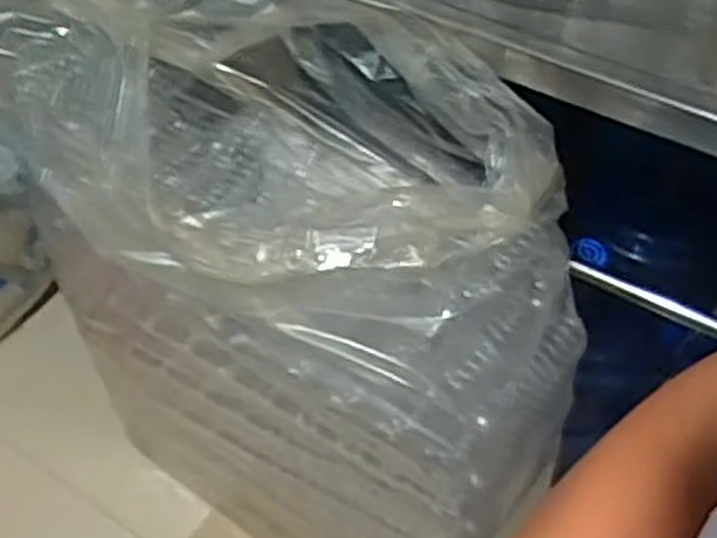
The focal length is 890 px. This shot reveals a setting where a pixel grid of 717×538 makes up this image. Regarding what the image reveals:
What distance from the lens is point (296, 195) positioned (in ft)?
3.67

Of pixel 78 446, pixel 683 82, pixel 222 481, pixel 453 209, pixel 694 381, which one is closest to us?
pixel 694 381

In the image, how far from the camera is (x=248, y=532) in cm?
141.9

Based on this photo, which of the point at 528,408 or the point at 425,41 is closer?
the point at 425,41

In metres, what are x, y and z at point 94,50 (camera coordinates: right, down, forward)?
(-0.274, -0.229, 0.949)

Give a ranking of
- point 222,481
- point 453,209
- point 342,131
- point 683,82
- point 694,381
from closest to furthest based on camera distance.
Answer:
1. point 694,381
2. point 683,82
3. point 453,209
4. point 342,131
5. point 222,481

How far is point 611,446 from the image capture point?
420 millimetres

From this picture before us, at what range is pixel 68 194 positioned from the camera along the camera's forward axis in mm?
956

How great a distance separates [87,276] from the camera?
1.14 metres

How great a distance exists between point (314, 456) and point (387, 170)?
1.162ft

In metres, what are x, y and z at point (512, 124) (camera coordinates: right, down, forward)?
(0.153, -0.143, 0.864)

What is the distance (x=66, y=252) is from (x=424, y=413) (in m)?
0.54

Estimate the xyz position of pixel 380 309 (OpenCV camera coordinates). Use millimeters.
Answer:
(22, 37, 847)

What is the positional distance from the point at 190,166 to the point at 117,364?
337 mm

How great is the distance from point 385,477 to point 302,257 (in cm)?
29.2

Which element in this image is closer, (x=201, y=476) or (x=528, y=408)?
(x=528, y=408)

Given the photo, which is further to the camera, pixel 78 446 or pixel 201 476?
pixel 78 446

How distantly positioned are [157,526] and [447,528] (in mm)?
673

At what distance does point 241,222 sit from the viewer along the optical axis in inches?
36.76

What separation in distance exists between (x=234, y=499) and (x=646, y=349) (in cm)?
65.5

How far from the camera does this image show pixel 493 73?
87.1 centimetres

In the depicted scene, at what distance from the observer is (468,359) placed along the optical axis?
0.86 m

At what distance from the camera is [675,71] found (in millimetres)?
826
